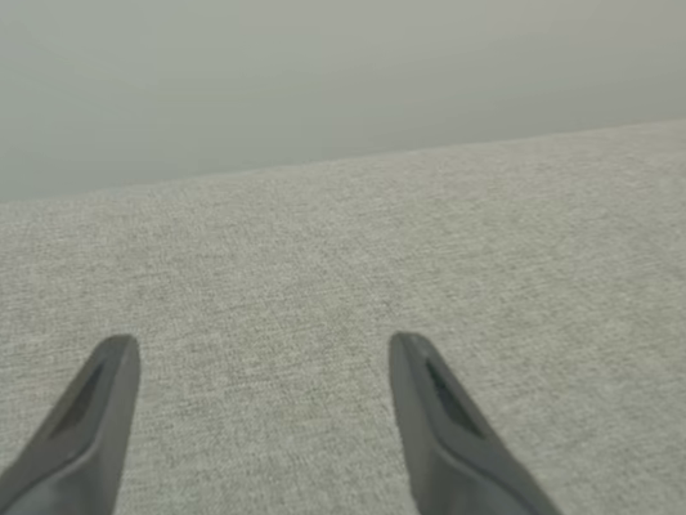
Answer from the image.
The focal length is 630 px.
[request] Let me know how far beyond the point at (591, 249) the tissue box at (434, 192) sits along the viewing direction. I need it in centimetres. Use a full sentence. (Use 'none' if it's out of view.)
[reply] none
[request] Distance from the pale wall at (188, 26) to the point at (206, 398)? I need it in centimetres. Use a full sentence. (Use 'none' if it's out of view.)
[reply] Between the point at (206, 398) and the pale wall at (188, 26), the distance is 38.2 centimetres.
